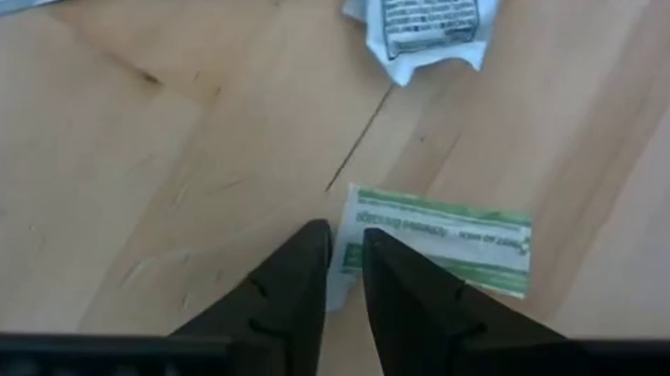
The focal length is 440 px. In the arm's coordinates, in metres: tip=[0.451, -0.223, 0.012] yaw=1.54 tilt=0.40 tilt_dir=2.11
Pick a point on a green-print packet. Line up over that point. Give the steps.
Green-print packet: at (439, 237)
Going straight down, the gripper lands at: (336, 243)
Offset right in the picture ≈ 0.022 m
Offset up in the picture ≈ 0.003 m
Picture right, in the arm's axes = (cos(yaw), sin(yaw)) = (cos(1.54), sin(1.54)) = (0.031, 1.000)
Picture up, in the arm's axes = (-sin(yaw), cos(yaw)) = (-1.000, 0.031)
Move = offset right * picture right + offset up * picture up = 0.022 * (0.031, 1.000) + 0.003 * (-1.000, 0.031) = (-0.002, 0.022) m
New position = tip + move = (0.451, -0.223) + (-0.002, 0.022) = (0.449, -0.201) m
Length of the move = sqrt((-0.002)^2 + 0.022^2) = 0.022 m
Lined up before moving (within 0.02 m)? 0.022 >= 0.02, so no
